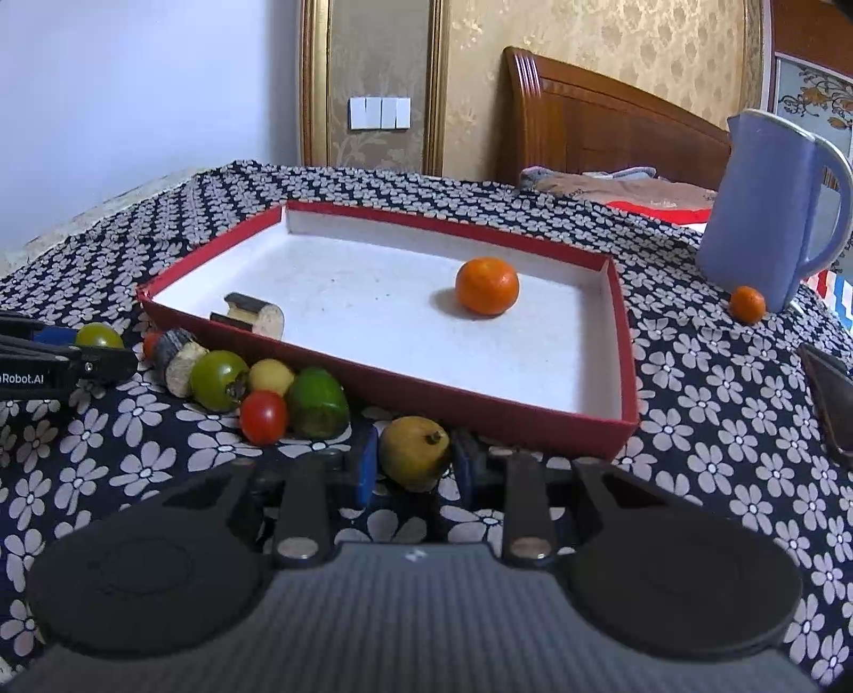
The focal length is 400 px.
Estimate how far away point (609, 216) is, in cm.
53.6
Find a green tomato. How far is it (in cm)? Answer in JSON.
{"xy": [217, 380], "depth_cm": 19.1}
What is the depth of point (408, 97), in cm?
97.7
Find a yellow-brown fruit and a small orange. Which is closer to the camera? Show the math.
Yellow-brown fruit: pixel (416, 452), depth ~ 13.3 cm
Small orange: pixel (748, 304), depth ~ 29.8 cm
Comparison: 13.3 < 29.8
Closer: yellow-brown fruit
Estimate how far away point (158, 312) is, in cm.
23.1
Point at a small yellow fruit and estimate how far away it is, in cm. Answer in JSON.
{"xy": [271, 376], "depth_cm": 19.7}
